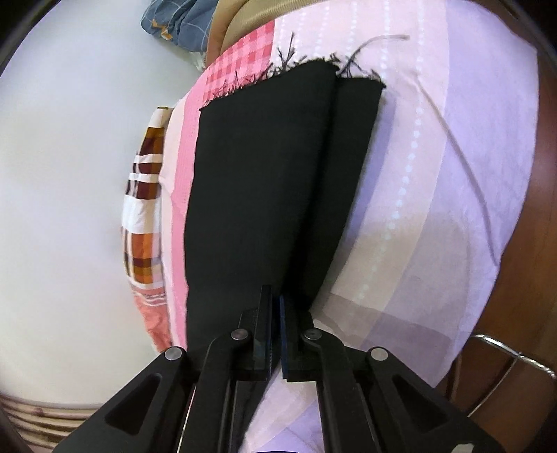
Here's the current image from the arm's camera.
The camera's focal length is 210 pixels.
**How far is the pant legs at <264, 174> from me, looking through this camera (centimeters)? Answer in a sentence.**
The camera sees the pant legs at <264, 174> at a depth of 11.5 centimetres.

**How far off is the spot at <320, 161> from whoever took this picture (centimeters)? Answer in a sentence.**
The spot at <320, 161> lies at roughly 9.3 centimetres from the camera.

**Measure the spot at <444, 274> to the spot at <324, 182>, straight line. (Unit: centimeters) Answer in a sentence.**
The straight-line distance between the spot at <444, 274> and the spot at <324, 182> is 6.7 centimetres.

**Depth reading at the spot at <293, 137> (centimeters)? Answer in a sentence.**
The z-distance from the camera to the spot at <293, 137> is 9.6 centimetres.

